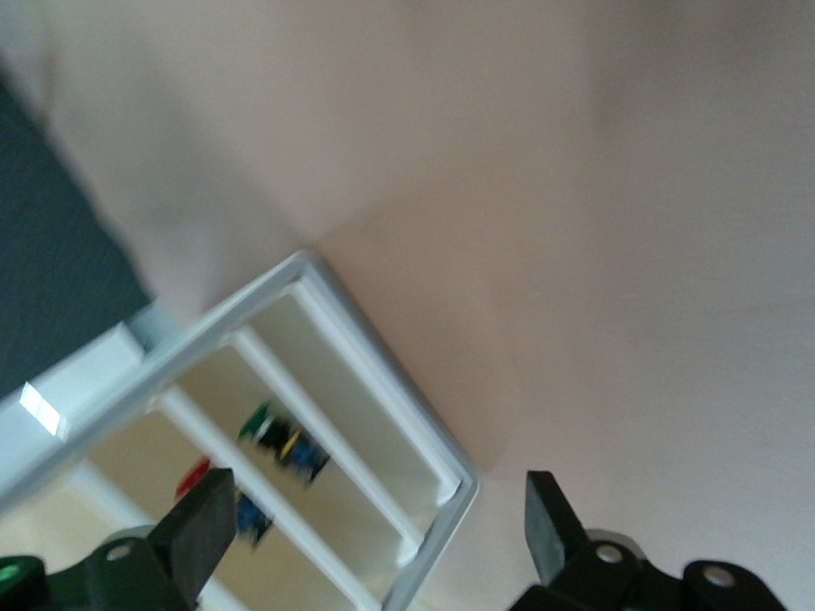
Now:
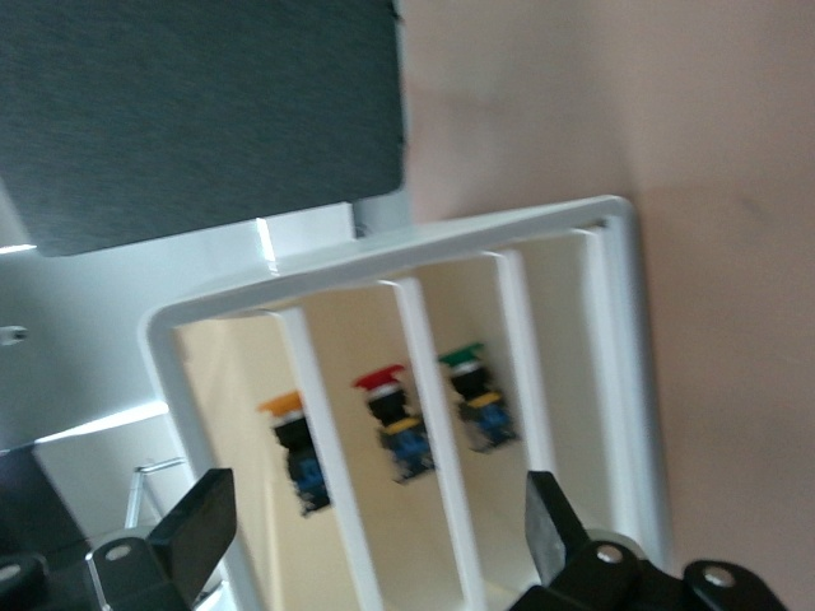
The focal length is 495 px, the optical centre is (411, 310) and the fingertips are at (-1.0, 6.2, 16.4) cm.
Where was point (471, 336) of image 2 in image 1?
[257, 400]
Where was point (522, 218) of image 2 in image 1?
[241, 299]
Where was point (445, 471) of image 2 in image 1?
[283, 518]
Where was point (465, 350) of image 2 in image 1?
[257, 414]
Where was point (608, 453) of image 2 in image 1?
[401, 430]
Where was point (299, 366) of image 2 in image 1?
[112, 509]
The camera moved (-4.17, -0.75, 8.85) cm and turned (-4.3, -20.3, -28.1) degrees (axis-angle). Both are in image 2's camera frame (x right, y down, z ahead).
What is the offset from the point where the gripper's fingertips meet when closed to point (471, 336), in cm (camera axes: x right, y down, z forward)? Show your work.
In image 1: (257, 400)
Lens distortion: small
Without the rotation = (257, 400) rotated by (4.3, 20.3, 28.1) degrees = (417, 322)
Disparity in x = 417 − 471 = -54 px
Pixels from centre = 417 − 411 = 6 px
Depth = (focal length × move right − pixels from centre × move ahead) / disparity = (495 × (-4.17) − 6 × 8.85) / (-54) = (-2064.15 − 53.1) / (-54) = -2117.25 / (-54) = 39.2 cm
Right of the camera = (x − centre x) × depth / focal length = (471 − 411) × 39.2 / 495 = 4.8 cm
Down from the camera = (y − centre y) × depth / focal length = (336 − 310) × 39.2 / 495 = 2.1 cm
Offset = (right, down, depth) − fingertips = (4.8, 2.1, 39.2) − (-1.0, 6.2, 16.4) = (5.8, -4.1, 22.8) cm
Between the fingers? no
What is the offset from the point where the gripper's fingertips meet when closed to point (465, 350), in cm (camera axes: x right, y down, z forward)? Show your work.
In image 1: (257, 414)
Lens distortion: small
Without the rotation = (257, 414) rotated by (4.3, 20.3, 28.1) degrees = (411, 334)
Disparity in x = 411 − 465 = -54 px
Pixels from centre = 411 − 411 = 0 px
Depth = (focal length × move right − pixels from centre × move ahead) / disparity = (495 × (-4.17) − 0 × 8.85) / (-54) = (-2064.15 − 0) / (-54) = -2064.15 / (-54) = 38.2 cm
Right of the camera = (x − centre x) × depth / focal length = (465 − 411) × 38.2 / 495 = 4.2 cm
Down from the camera = (y − centre y) × depth / focal length = (350 − 310) × 38.2 / 495 = 3.1 cm
Offset = (right, down, depth) − fingertips = (4.2, 3.1, 38.2) − (-1.0, 6.2, 16.4) = (5.2, -3.1, 21.8) cm
Between the fingers? no
